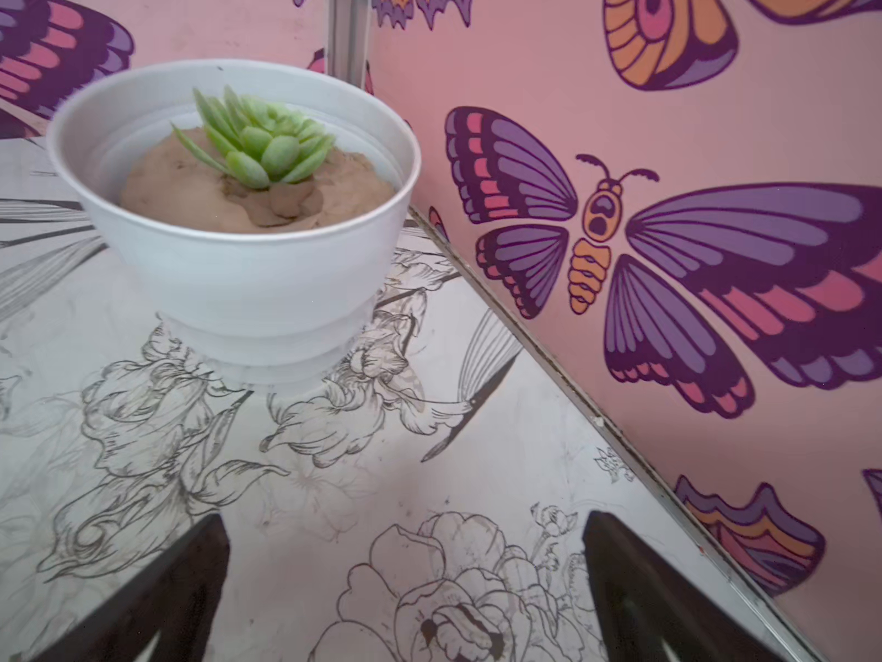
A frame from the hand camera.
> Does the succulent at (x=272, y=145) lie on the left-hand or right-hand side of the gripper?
left
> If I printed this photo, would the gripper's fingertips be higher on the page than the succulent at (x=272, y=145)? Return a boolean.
false
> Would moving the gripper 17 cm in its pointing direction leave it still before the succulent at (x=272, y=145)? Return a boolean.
false
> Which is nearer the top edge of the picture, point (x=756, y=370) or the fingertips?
point (x=756, y=370)
